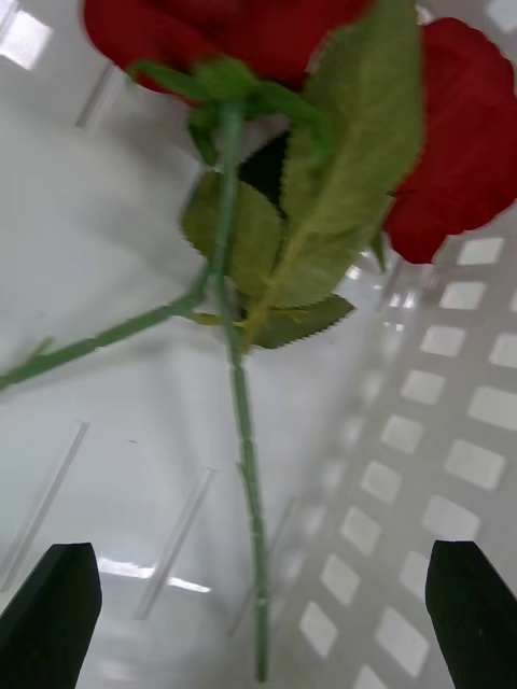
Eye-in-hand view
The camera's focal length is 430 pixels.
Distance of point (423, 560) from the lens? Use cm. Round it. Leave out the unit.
17
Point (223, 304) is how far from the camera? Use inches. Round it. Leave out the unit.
6
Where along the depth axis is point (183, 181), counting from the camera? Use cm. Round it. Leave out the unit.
17
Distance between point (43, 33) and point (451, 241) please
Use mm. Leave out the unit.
204
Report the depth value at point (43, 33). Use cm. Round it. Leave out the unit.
15
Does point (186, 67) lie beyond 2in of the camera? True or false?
true
